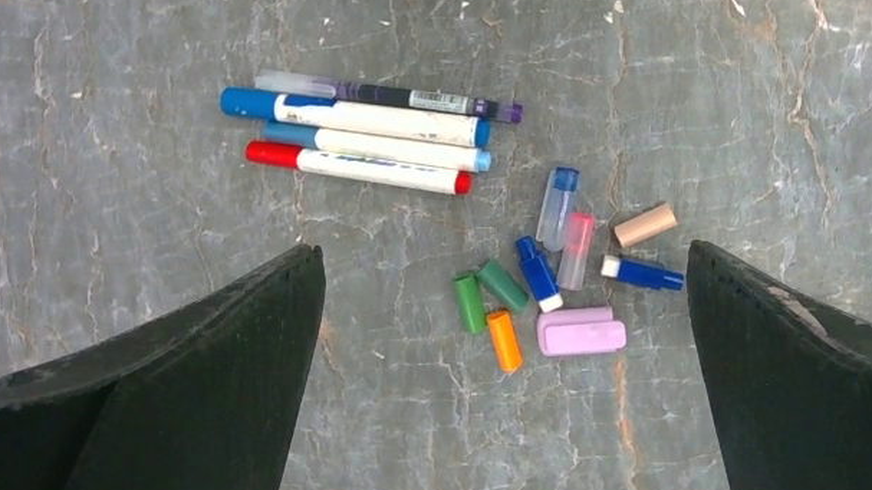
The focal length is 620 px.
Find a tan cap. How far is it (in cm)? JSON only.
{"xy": [642, 227], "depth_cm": 31.5}
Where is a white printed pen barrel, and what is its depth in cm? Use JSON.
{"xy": [405, 124], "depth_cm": 31.7}
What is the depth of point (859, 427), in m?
0.075
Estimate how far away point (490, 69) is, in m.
0.324
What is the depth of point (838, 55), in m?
0.305
